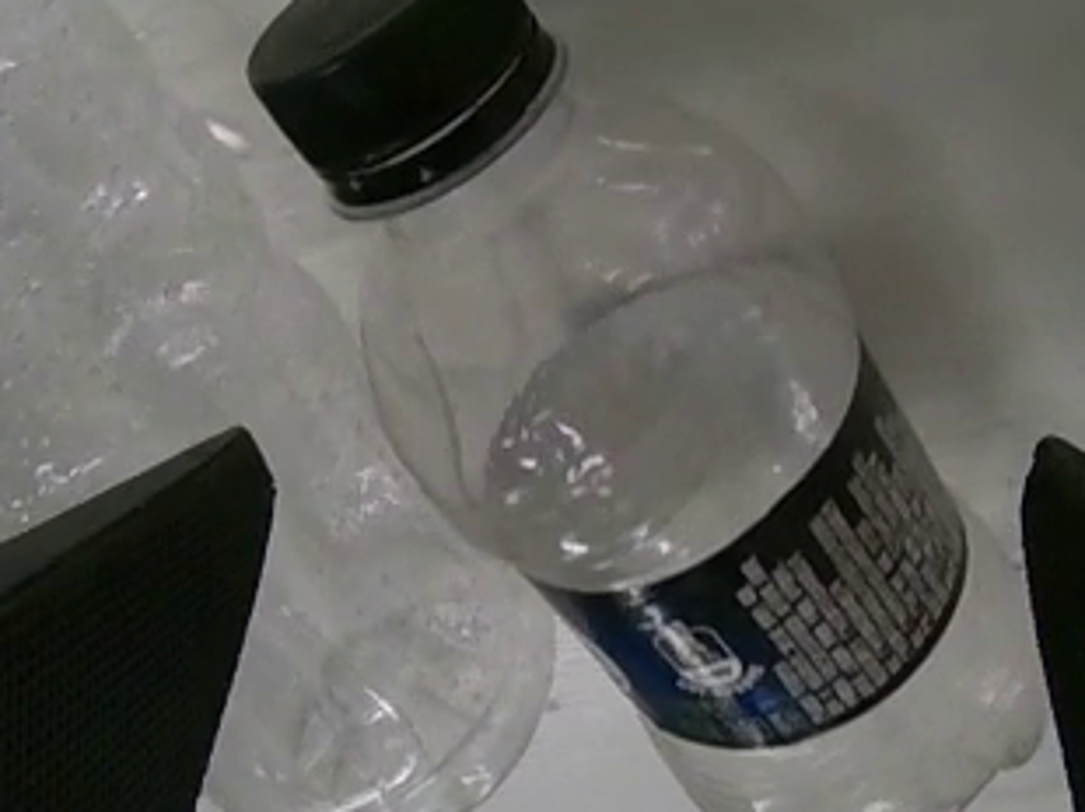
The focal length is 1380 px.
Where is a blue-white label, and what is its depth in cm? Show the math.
Location: (796, 628)
Edge pixels: (637, 704), (937, 480)
Size in pixels = √((937 − 637)² + (704 − 480)²) = 374 px
Physical size ≈ 5.1 cm
Depth = focal length × physical size / size in pixels = 1380 × 5.1 / 374 = 18.8 cm
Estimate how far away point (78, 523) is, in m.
0.113
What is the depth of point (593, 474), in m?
0.159
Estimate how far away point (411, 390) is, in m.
0.163
